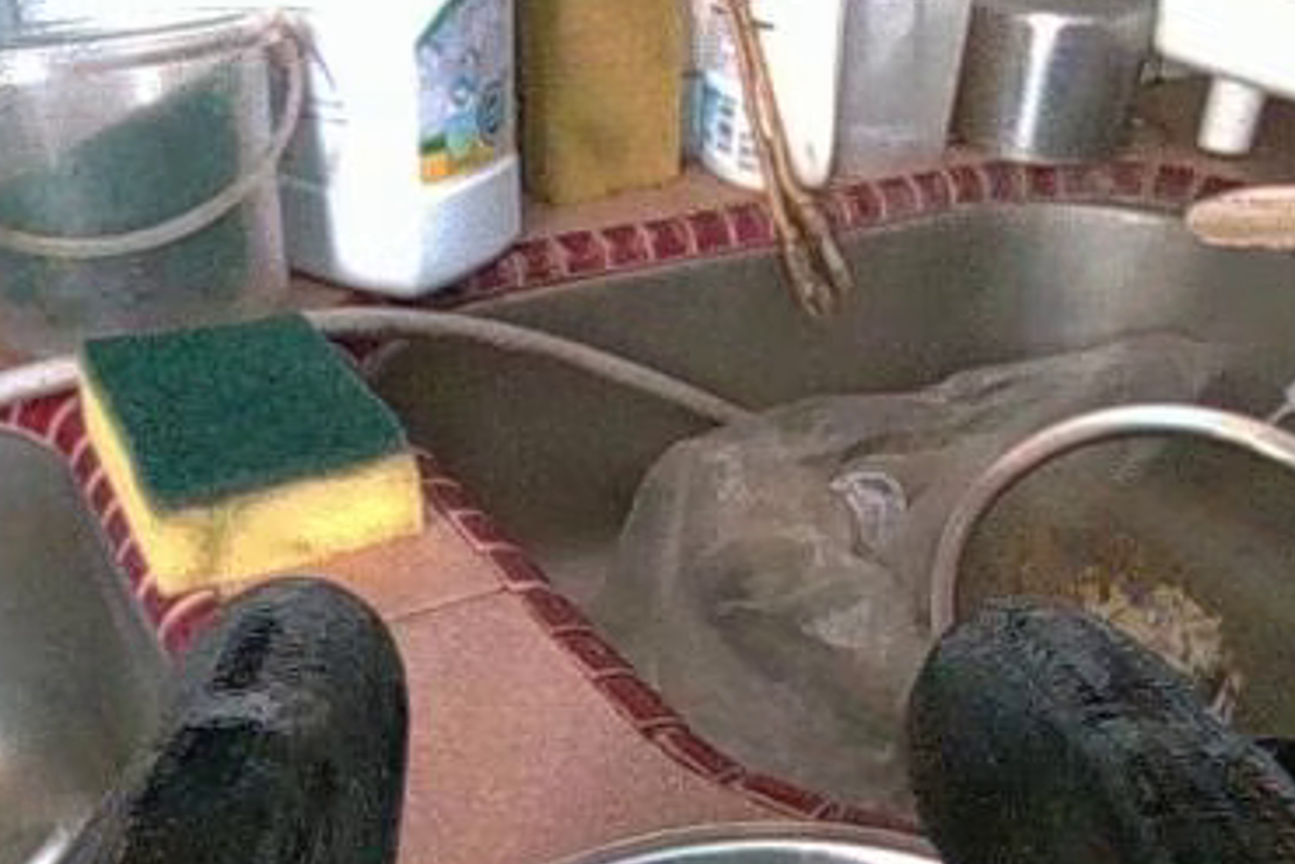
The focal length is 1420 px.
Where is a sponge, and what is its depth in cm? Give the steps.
Location: (250, 452)
Edges: (110, 475), (388, 405)
Size in pixels = √((388 - 110)² + (475 - 405)²) = 287 px
Real size ≈ 7.2 cm
Distance = focal length · real size / size in pixels = 1420 · 7.2 / 287 = 35.6 cm
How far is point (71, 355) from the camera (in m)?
0.418
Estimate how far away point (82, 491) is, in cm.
39.7
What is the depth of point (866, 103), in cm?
59.0
